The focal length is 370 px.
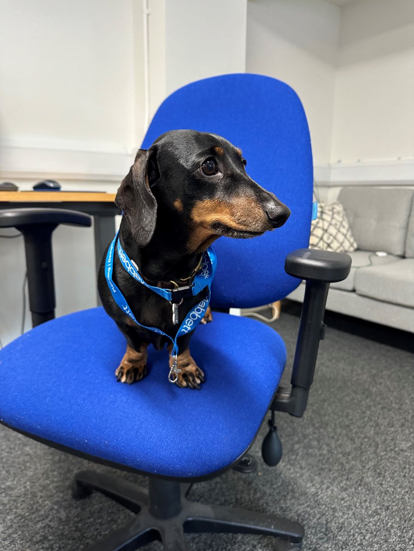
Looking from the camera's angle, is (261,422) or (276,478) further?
(276,478)

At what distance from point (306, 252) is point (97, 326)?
0.48m

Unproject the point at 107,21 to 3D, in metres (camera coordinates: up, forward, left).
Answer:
(1.15, 1.68, 0.45)

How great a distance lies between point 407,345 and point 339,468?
1301mm

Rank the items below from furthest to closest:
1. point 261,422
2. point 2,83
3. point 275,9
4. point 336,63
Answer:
point 336,63, point 275,9, point 2,83, point 261,422

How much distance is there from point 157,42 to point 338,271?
1.63 m

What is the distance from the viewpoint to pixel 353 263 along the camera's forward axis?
238 centimetres

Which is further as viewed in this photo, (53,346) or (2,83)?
(2,83)

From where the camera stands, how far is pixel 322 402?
1.55 metres

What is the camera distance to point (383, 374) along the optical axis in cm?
182

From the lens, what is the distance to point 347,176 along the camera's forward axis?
3102 millimetres

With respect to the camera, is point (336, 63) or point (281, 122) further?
point (336, 63)

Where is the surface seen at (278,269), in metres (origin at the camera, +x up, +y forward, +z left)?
(0.01, 0.88, -0.17)

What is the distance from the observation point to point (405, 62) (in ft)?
9.03

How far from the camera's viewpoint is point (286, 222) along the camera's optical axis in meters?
0.86

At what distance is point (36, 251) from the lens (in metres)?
0.85

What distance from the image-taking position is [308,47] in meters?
2.83

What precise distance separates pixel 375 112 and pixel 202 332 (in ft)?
9.58

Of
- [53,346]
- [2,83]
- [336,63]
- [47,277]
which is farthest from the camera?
[336,63]

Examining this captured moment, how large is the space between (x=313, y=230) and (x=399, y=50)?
156 cm

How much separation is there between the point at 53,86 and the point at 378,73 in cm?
253

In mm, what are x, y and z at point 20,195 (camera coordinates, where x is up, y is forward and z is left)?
(224, 1038, 523)

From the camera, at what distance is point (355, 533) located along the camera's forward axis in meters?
0.95
